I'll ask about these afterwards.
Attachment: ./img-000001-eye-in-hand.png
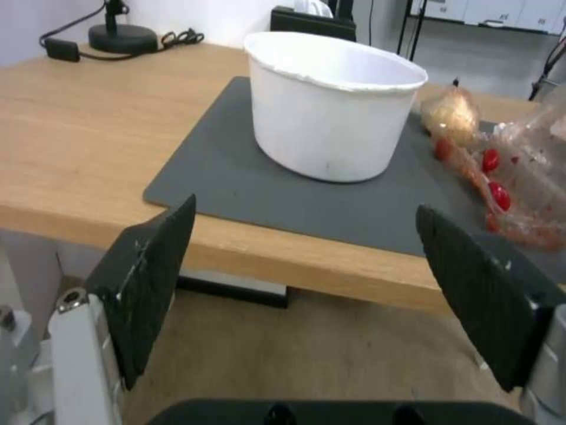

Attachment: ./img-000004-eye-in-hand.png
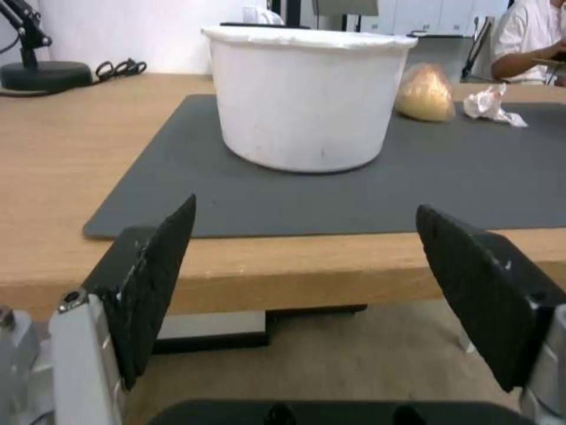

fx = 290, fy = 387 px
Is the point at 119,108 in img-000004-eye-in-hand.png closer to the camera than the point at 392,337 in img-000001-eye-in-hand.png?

Yes

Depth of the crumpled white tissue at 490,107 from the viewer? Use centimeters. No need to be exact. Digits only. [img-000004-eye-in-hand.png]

45

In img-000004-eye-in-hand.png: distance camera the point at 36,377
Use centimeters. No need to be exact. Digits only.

7

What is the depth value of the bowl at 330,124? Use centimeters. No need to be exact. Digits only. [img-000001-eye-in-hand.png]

29

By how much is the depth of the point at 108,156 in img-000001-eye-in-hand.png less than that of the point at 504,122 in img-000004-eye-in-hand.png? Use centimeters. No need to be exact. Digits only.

12

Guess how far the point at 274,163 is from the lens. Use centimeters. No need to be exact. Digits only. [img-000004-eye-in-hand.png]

27

